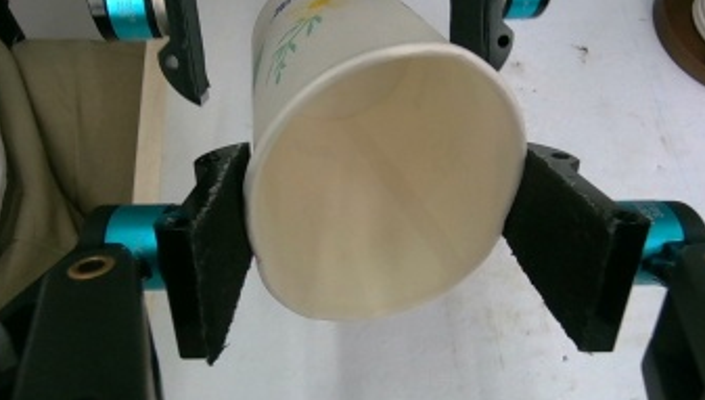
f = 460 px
The spot at [655, 183] is farther from the camera than the spot at [463, 147] by 153 mm.
The spot at [28, 84] is farther from the camera than the spot at [333, 116] by 178 mm.
The spot at [457, 375] is farther from the camera than the spot at [107, 216] by 134 mm.
